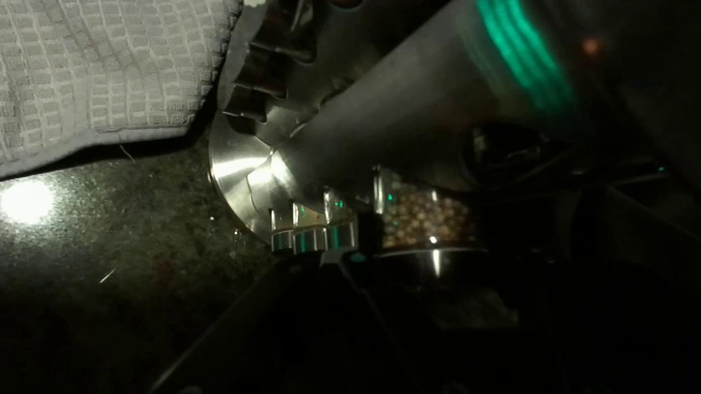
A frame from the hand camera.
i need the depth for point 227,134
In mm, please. Around 331 millimeters
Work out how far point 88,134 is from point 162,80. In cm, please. Around 7 centimeters
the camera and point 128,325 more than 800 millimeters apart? No
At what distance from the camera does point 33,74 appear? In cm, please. Around 31 centimeters
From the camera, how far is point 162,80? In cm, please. Around 32 centimeters
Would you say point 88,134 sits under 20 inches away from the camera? Yes
